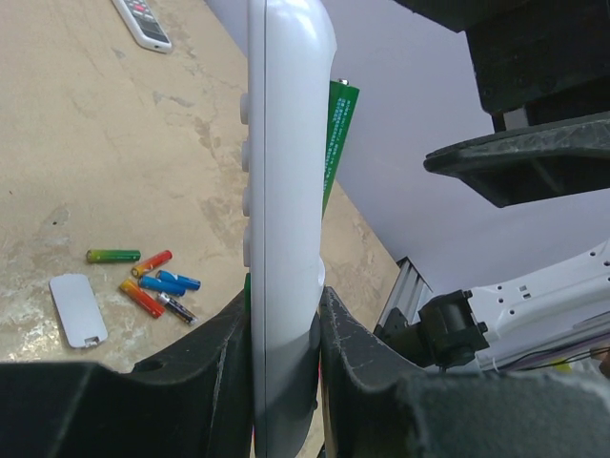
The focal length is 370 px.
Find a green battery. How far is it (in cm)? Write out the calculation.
Location: (96, 257)
Edges: (86, 256), (140, 256)
Span in the image = 140 - 86 = 54 px
Real span ≈ 4.4 cm
Depth = focal length * real span / span in the image = 370 * 4.4 / 54 = 30.1 cm
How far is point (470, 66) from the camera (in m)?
0.66
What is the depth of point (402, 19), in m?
0.68
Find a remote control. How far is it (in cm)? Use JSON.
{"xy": [143, 24], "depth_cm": 52.1}
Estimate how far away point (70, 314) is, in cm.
27.5
